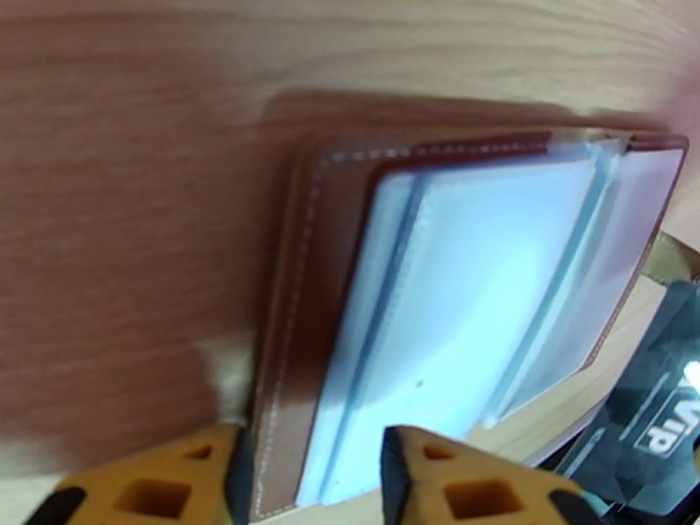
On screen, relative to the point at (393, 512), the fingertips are higher.
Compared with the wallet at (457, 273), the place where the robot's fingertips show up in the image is lower.
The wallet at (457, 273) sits 4 cm from the gripper's fingertips.
